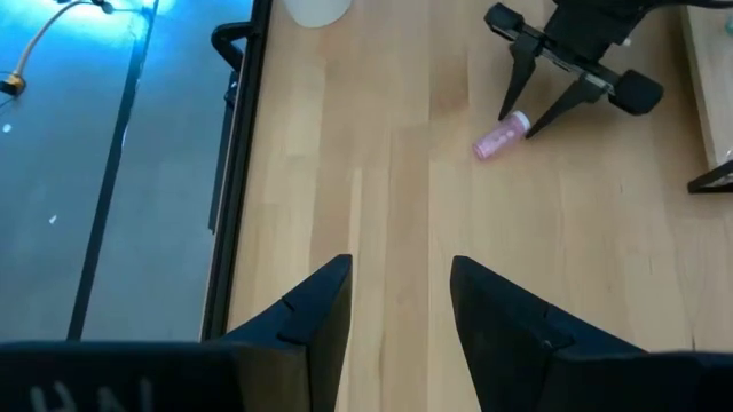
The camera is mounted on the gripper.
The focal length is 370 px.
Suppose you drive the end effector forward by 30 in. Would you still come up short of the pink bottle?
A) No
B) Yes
A)
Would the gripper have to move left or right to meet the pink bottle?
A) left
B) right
B)
